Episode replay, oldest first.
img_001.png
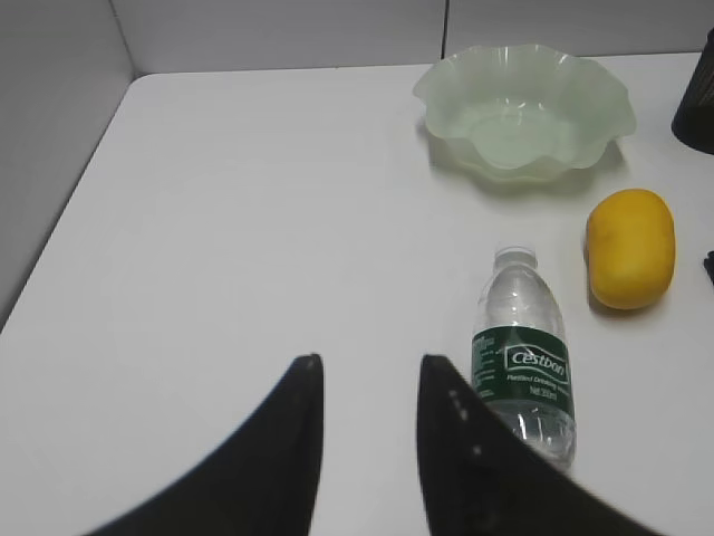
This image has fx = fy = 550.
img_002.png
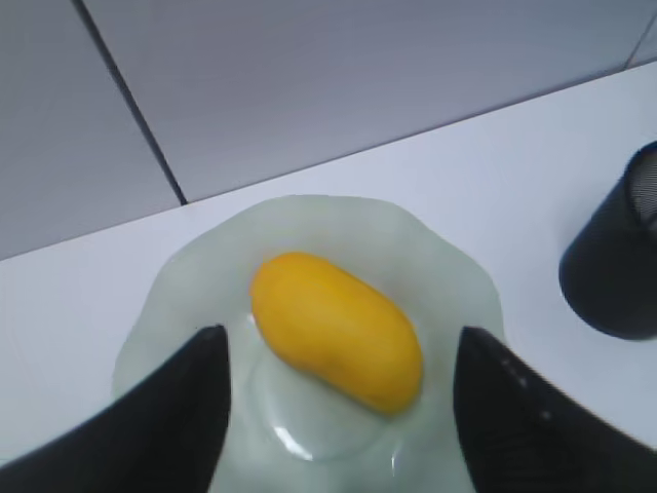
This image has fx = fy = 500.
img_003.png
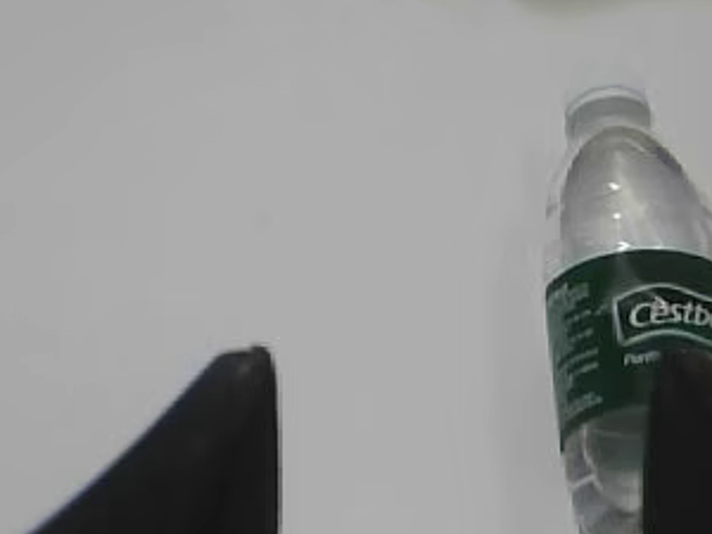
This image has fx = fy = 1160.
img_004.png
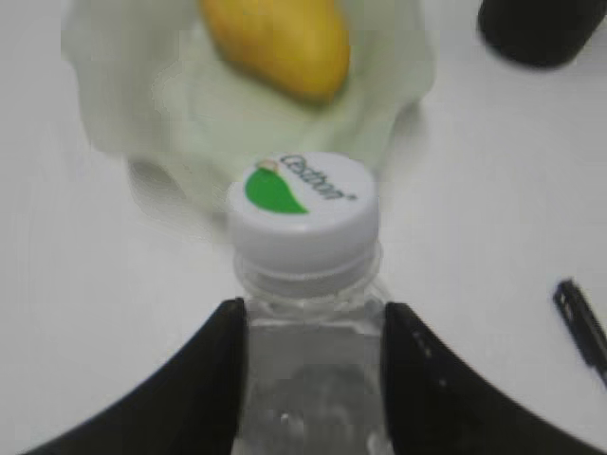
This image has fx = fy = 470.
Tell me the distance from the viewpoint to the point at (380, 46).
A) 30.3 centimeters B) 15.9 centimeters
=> A) 30.3 centimeters
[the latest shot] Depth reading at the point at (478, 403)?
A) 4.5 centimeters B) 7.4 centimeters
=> B) 7.4 centimeters
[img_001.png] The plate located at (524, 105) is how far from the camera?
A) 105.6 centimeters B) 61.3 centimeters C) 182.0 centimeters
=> B) 61.3 centimeters
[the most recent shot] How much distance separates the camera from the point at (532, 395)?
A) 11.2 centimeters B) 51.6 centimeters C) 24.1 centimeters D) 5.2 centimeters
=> C) 24.1 centimeters
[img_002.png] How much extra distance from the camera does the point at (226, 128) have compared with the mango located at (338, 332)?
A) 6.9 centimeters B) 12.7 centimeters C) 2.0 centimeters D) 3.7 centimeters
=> A) 6.9 centimeters
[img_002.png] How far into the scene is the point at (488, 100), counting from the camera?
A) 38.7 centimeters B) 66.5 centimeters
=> A) 38.7 centimeters
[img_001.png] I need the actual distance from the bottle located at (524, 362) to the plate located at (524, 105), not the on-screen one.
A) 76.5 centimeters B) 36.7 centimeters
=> B) 36.7 centimeters
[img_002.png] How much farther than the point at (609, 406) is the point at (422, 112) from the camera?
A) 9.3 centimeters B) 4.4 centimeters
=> A) 9.3 centimeters
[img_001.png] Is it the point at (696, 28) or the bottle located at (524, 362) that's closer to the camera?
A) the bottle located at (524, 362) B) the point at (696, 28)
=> A) the bottle located at (524, 362)
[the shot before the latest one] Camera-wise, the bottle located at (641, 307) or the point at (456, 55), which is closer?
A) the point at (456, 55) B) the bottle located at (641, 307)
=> B) the bottle located at (641, 307)
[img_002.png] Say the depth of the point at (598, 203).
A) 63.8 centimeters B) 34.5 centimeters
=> B) 34.5 centimeters
